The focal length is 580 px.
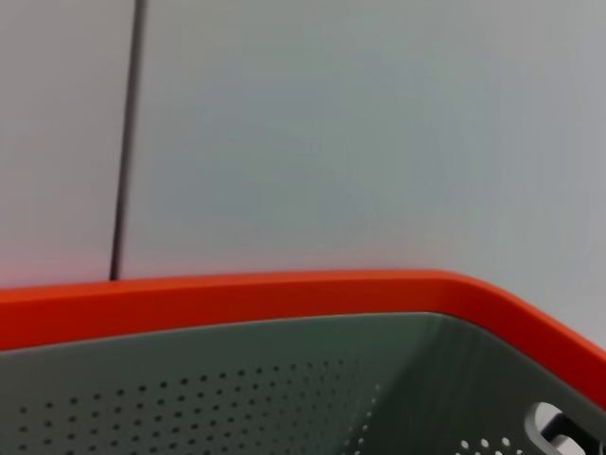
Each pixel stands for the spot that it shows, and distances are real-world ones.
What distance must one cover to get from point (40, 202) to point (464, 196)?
229 mm

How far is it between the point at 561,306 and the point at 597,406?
17.8 cm

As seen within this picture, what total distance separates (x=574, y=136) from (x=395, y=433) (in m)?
0.219

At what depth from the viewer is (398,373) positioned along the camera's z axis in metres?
0.355

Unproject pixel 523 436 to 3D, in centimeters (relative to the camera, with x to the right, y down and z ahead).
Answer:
(12.5, 11.4, 32.3)

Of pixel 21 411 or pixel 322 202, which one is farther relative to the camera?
pixel 322 202

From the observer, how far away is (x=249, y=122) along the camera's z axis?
0.252 metres

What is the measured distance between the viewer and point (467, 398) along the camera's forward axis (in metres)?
0.345

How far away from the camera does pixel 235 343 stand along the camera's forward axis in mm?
288

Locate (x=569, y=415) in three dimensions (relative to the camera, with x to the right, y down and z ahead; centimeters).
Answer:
(14.2, 9.6, 30.3)

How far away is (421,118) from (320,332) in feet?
0.410

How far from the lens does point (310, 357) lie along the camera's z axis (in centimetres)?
31.8

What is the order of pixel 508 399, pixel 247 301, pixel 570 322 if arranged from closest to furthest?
pixel 247 301, pixel 508 399, pixel 570 322

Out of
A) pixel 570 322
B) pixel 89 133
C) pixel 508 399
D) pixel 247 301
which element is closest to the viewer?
pixel 89 133

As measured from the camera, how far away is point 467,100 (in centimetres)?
30.7

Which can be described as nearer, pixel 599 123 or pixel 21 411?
pixel 21 411

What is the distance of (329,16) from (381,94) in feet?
0.158

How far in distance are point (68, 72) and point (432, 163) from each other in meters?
0.190

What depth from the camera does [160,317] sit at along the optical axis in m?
0.261

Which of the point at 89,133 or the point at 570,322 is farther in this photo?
the point at 570,322

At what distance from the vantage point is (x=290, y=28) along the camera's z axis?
0.241 metres

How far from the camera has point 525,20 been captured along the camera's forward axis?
29.9 cm

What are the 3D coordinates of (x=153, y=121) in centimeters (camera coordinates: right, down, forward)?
(-5.7, -4.4, 23.2)
